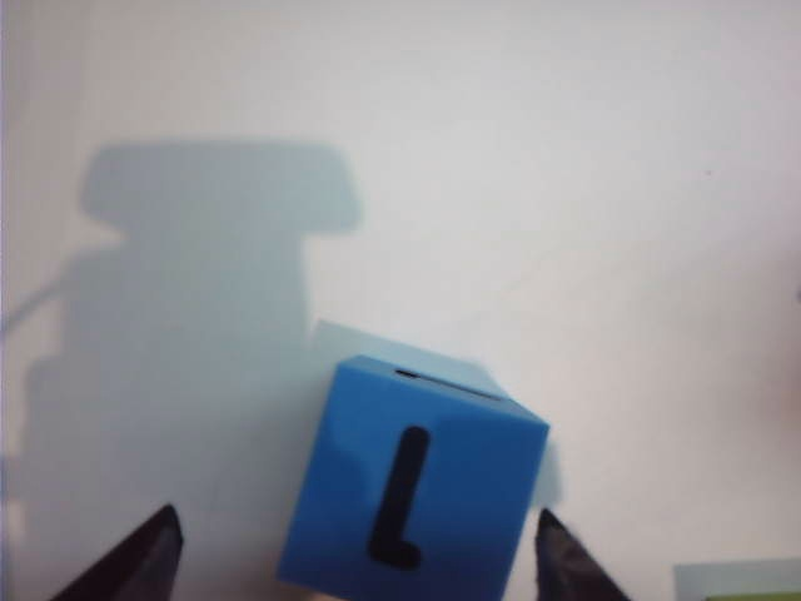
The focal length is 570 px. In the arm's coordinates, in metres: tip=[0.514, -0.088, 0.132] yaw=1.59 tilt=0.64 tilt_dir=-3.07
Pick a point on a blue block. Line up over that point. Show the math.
Blue block: pixel (416, 495)
Going straight down, the gripper lands at: (374, 492)
Gap right in the image ≈ 0.009 m
Gap up in the image ≈ 0.000 m
Image right, in the arm's axes = (cos(yaw), sin(yaw)) = (cos(1.59), sin(1.59)) = (-0.019, 1.000)
Image up, in the arm's axes = (-sin(yaw), cos(yaw)) = (-1.000, -0.019)
Move = gap right × image right + gap up × image up = 0.009 × (-0.019, 1.000) + 0.000 × (-1.000, -0.019) = (0.000, 0.009) m
New position = tip + move = (0.514, -0.088) + (0.000, 0.009) = (0.514, -0.079) m
Distance to move = √(0.000² + 0.009²) = 0.009 m
Lined up to begin with (within 0.02 m)? 0.009 < 0.02, so yes
